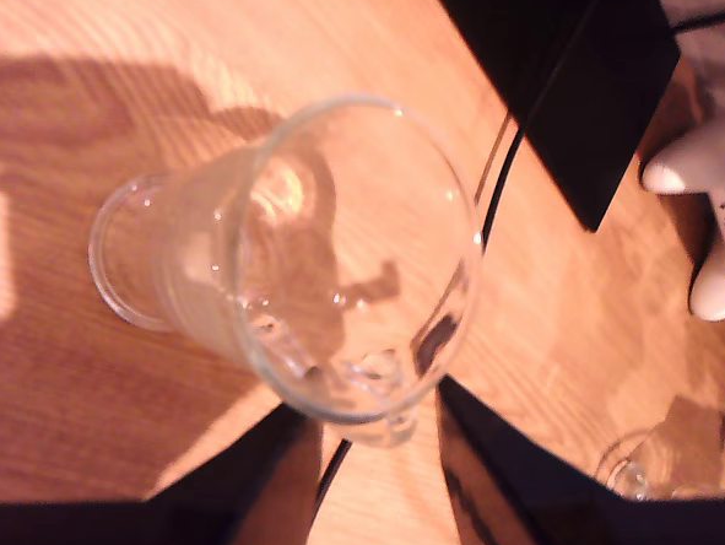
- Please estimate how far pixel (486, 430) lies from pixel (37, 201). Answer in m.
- 0.15 m
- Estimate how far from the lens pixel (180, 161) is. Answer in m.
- 0.20 m
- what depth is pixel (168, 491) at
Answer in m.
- 0.08 m
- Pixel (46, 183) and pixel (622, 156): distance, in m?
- 0.35 m
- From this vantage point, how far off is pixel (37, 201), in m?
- 0.17 m
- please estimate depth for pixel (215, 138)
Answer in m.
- 0.21 m
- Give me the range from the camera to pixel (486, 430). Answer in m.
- 0.10 m
